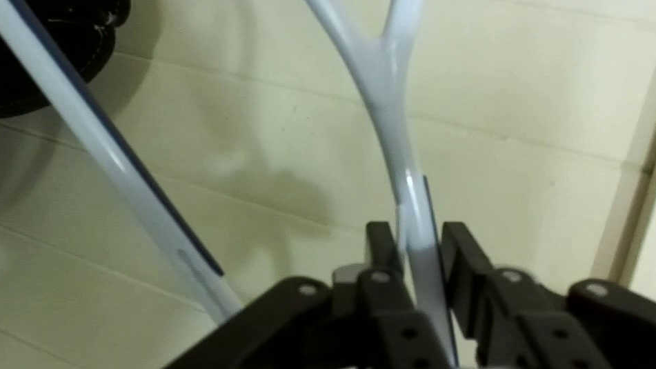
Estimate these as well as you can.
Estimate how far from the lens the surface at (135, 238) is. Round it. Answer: Around 39 centimetres
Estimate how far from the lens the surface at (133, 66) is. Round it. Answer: Around 41 centimetres
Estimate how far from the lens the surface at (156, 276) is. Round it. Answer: Around 38 centimetres
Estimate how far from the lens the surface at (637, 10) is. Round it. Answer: Around 31 centimetres
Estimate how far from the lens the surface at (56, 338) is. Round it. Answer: Around 40 centimetres
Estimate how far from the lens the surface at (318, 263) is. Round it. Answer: Around 35 centimetres
